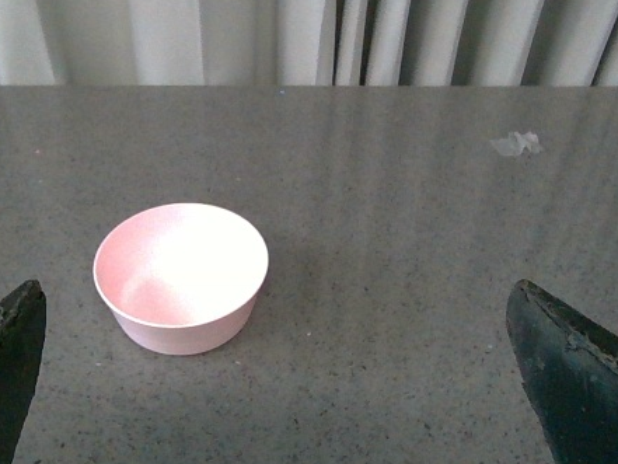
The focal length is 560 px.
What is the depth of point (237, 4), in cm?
66.4
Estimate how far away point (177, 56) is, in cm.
69.9
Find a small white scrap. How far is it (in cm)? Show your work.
Position in the image: (517, 145)
Endpoints: (491, 144), (540, 144)
Apparent span = 540 - 491 = 49 px
True span ≈ 5.2 cm
Distance = focal length × true span / apparent span = 560 × 5.2 / 49 = 59.4 cm
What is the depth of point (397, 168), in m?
0.559
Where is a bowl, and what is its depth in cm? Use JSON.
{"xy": [181, 276], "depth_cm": 43.2}
